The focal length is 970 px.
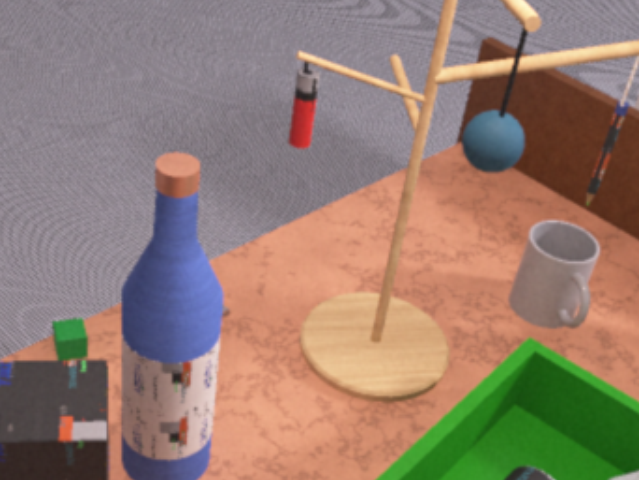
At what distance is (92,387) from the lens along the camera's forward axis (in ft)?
2.021

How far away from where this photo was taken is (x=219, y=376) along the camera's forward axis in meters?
0.929

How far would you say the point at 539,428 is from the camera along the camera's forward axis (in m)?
0.922

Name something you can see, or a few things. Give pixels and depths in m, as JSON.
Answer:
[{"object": "cube", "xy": [70, 338], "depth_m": 0.905}]

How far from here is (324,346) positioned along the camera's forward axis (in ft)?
3.150

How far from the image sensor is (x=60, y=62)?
2.809 meters
